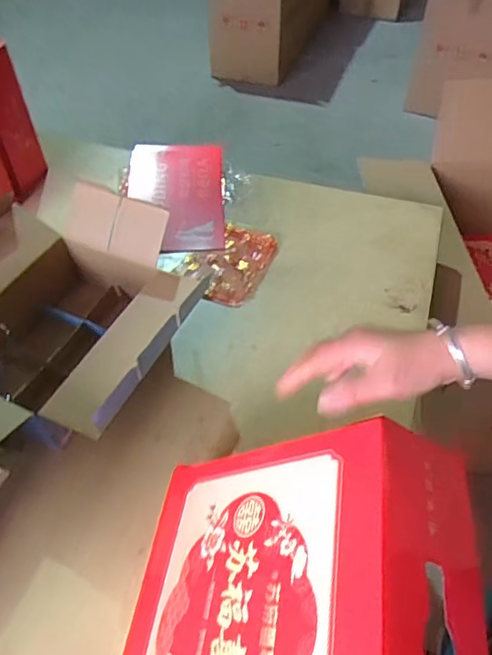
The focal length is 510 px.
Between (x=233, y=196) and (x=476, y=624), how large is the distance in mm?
891

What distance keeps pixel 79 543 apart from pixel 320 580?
0.384 m

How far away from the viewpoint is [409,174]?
4.672ft

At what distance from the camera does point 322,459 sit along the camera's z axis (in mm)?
448

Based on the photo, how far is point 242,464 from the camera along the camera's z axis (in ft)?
1.707

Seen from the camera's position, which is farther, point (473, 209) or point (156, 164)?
point (473, 209)

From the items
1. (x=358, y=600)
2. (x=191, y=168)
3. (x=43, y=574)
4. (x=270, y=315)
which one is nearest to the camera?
(x=358, y=600)

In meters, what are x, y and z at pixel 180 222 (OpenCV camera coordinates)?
(-0.134, -0.217, 1.042)

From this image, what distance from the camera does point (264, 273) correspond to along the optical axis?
0.951m

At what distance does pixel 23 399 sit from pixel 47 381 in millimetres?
41

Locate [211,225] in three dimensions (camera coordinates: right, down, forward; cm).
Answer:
(-7.2, -21.1, 105.2)

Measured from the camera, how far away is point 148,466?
71.0 centimetres

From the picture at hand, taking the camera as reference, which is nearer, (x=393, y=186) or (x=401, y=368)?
(x=401, y=368)

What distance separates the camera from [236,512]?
482mm

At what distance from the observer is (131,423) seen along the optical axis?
2.380 feet

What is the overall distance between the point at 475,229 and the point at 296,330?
95.6 cm

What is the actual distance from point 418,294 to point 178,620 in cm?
69.3

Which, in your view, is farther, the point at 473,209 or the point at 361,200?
the point at 473,209

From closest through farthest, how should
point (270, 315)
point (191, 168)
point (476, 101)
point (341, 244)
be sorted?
point (270, 315) → point (341, 244) → point (191, 168) → point (476, 101)

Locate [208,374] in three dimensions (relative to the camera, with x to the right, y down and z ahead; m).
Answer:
(-0.061, 0.077, 0.819)

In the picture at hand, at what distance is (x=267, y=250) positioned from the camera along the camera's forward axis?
99.6 cm

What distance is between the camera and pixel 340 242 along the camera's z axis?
99.7 cm

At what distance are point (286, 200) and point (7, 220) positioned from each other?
1.781 ft
